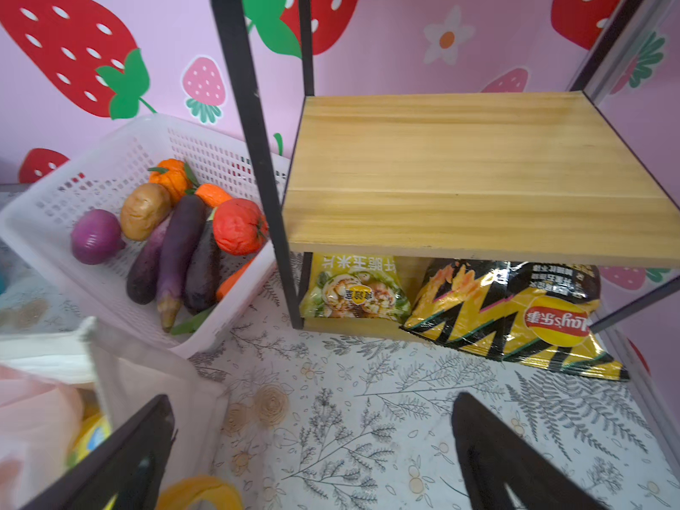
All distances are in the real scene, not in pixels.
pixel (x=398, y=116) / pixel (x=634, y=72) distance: 32 centimetres
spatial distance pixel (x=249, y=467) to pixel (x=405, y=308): 22 centimetres
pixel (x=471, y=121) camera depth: 29 centimetres
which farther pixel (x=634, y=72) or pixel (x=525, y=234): Pixel (x=634, y=72)
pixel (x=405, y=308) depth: 33 centimetres
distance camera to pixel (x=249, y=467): 28 centimetres
